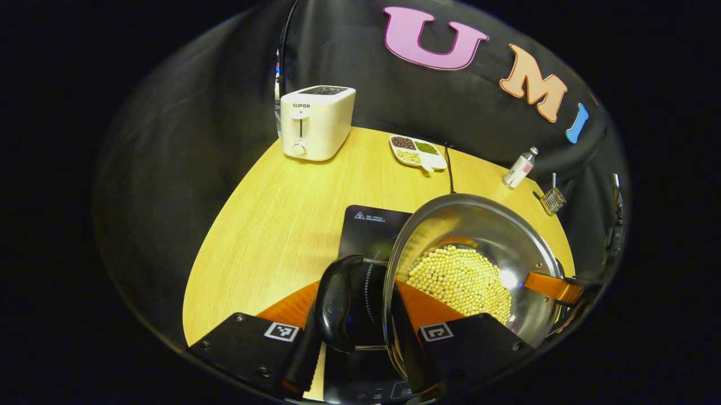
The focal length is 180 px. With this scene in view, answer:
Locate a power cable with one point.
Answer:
(449,165)

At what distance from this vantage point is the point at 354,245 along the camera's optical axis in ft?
0.707

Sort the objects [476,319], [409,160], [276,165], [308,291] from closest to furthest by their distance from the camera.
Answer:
[476,319], [308,291], [276,165], [409,160]

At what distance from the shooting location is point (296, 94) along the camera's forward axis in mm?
283

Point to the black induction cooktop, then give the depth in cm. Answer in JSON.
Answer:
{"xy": [365, 224], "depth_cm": 23.9}

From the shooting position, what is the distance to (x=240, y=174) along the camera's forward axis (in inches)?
16.99

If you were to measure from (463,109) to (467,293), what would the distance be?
593 millimetres

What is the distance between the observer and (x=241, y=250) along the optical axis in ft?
0.737

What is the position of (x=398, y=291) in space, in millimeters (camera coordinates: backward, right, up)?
(-118, 28, -72)

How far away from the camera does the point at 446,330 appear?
0.193ft

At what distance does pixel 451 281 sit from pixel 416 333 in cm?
14.9

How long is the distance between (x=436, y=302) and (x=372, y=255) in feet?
0.392

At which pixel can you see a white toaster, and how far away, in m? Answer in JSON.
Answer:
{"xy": [316, 121], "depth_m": 0.299}

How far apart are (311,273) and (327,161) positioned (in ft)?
0.917

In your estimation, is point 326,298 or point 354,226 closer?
point 326,298

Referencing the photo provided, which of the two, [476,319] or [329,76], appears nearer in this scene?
[476,319]

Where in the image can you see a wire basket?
(552, 198)

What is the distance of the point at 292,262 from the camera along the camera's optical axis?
0.231 m

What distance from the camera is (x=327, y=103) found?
27.3cm

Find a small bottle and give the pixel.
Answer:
[519, 167]

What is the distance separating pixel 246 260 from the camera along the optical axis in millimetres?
215

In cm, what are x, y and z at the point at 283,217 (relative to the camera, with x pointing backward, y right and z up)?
(-27.9, -12.9, -2.2)

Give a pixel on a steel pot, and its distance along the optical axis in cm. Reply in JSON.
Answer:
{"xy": [479, 224], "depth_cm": 20.5}
